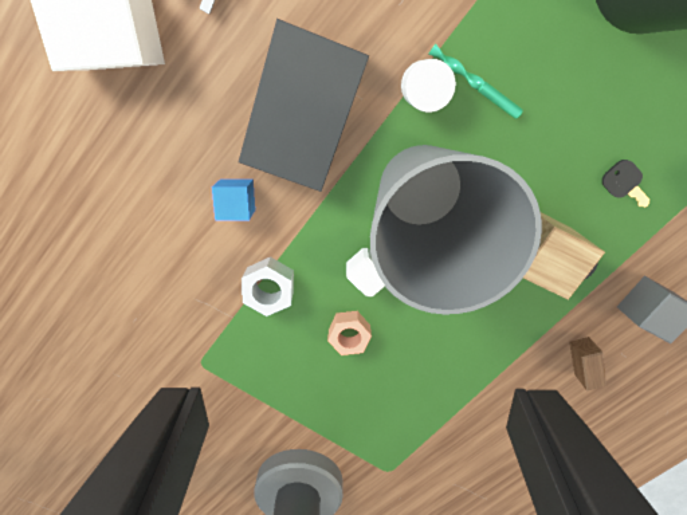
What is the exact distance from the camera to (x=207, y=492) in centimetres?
47.5

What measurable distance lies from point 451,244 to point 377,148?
3.54 inches

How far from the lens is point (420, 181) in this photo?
0.34 m

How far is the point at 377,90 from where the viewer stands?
1.035ft

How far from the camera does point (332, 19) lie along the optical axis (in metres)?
0.30

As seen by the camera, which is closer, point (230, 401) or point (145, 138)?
point (145, 138)

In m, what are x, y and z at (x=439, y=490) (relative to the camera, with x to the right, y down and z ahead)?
(0.102, 0.247, 0.473)

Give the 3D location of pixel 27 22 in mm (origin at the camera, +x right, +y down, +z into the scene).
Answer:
(-212, -158, 299)

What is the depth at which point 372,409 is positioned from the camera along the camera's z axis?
1.408ft

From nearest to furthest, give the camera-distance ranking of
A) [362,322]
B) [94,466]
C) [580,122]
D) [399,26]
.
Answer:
[399,26] < [580,122] < [362,322] < [94,466]

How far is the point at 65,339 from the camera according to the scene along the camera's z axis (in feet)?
1.31

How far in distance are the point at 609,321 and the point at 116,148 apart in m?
0.43

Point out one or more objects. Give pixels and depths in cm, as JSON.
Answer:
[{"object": "block", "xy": [234, 199], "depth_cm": 32.1}, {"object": "cup", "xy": [452, 230], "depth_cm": 32.6}, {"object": "cylinder", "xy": [428, 85], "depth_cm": 28.8}, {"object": "nut", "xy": [266, 298], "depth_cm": 37.0}, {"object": "box", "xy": [301, 105], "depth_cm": 29.2}, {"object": "charger", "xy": [364, 272], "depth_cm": 34.0}]

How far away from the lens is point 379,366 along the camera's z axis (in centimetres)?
40.9

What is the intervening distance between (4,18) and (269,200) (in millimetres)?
210

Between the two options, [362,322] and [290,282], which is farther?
[362,322]

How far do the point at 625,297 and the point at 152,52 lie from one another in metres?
0.41

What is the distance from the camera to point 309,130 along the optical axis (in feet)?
0.98
